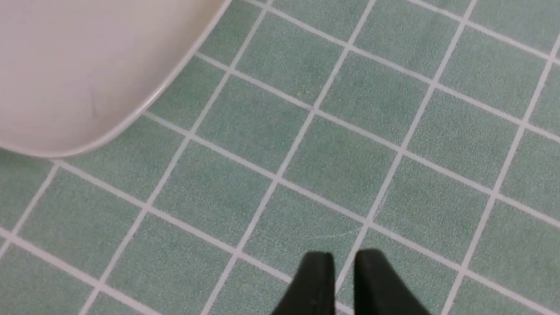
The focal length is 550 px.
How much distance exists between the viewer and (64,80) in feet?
0.885

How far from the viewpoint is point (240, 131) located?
0.258 m

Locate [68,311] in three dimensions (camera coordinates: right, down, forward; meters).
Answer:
(-0.091, 0.066, 0.244)

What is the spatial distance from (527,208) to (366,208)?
72 millimetres

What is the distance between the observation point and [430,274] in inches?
9.36

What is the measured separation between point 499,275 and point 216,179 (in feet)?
0.435

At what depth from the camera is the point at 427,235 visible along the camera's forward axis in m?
0.242

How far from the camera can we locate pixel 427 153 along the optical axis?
24.8 centimetres

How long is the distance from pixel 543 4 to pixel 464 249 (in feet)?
0.419

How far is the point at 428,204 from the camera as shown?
24.5 centimetres

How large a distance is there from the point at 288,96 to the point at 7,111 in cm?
13.3

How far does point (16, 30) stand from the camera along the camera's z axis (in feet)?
0.913

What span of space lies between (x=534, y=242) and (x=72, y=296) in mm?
204

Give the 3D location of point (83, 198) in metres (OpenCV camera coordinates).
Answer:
(-0.089, 0.019, 0.255)

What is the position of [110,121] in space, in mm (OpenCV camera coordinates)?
(-79, -17, 260)

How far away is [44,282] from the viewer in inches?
9.74

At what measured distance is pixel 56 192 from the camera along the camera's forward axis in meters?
0.256

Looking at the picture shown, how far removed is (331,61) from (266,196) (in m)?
0.072
